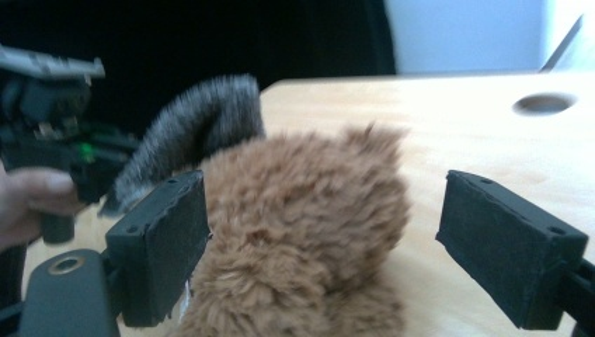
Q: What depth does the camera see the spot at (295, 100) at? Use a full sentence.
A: In camera coordinates, the spot at (295, 100) has a depth of 0.648 meters.
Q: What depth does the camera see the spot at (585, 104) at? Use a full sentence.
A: In camera coordinates, the spot at (585, 104) has a depth of 0.316 meters.
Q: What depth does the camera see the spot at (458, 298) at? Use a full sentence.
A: In camera coordinates, the spot at (458, 298) has a depth of 0.202 meters.
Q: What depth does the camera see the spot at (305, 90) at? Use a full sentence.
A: In camera coordinates, the spot at (305, 90) has a depth of 0.681 meters.
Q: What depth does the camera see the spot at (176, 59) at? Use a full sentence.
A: In camera coordinates, the spot at (176, 59) has a depth of 1.097 meters.
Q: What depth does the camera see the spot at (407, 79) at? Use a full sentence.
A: In camera coordinates, the spot at (407, 79) has a depth of 0.533 meters.
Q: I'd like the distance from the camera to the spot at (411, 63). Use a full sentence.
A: The spot at (411, 63) has a depth from the camera of 1.742 meters.
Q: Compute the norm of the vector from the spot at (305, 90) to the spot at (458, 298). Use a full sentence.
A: The 3D distance between the spot at (305, 90) and the spot at (458, 298) comes to 0.552 meters.
